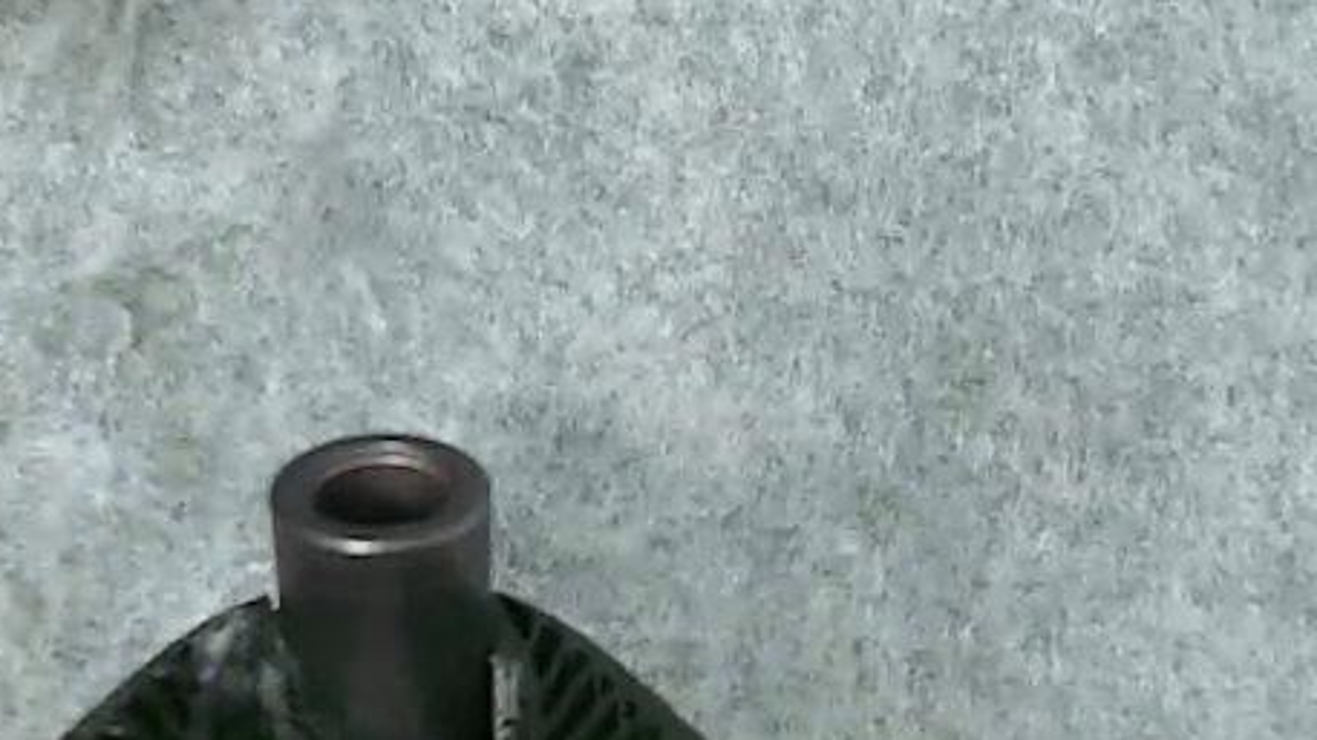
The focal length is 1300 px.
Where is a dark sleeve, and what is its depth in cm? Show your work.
Pixel: (384, 626)
Endpoints: (293, 654), (498, 641)
Size in the image = √((498 − 293)² + (654 − 641)²) = 205 px
True size ≈ 1.9 cm
Distance from the camera = focal length × true size / size in the image = 1300 × 1.9 / 205 = 12.0 cm
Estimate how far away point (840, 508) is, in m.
0.177
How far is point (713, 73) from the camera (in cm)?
18.4
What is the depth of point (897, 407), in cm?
18.2
